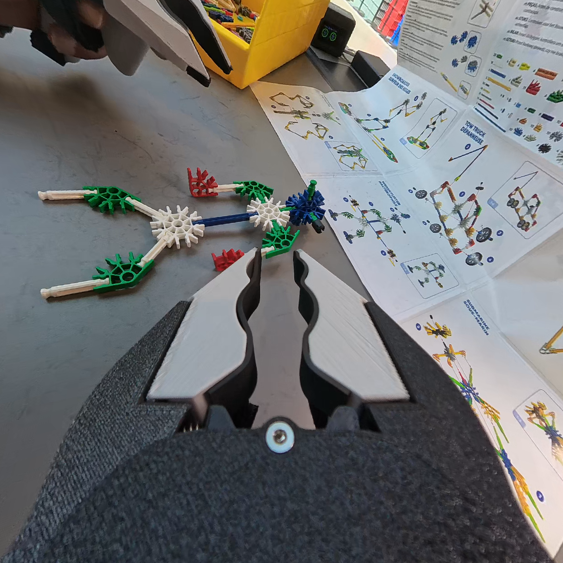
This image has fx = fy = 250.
Between the spot at (x=515, y=252) and the spot at (x=261, y=237), the nearer to the camera turns out to be the spot at (x=261, y=237).
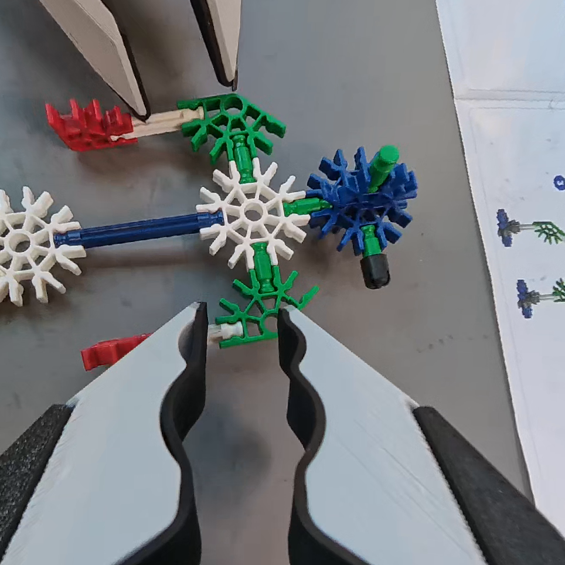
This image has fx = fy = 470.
Between the spot at (x=140, y=104) and the spot at (x=496, y=483), the nearer to the camera turns out to be the spot at (x=496, y=483).
